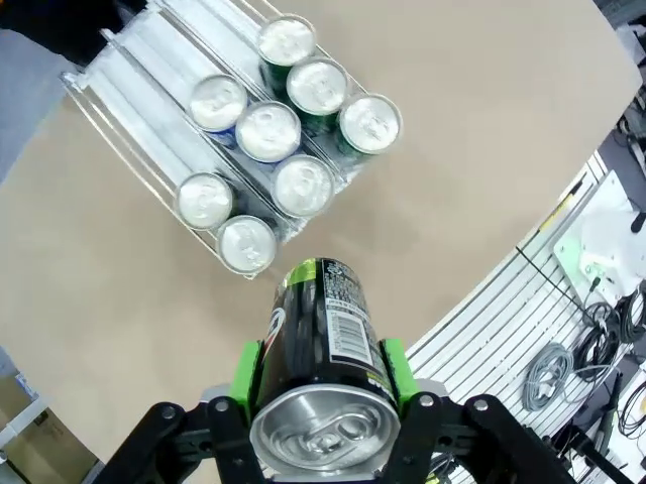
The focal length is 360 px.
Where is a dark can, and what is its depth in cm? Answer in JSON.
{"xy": [324, 368], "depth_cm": 10.7}
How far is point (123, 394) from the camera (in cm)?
44.7
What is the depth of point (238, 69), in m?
0.406
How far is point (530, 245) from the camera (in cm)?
59.9
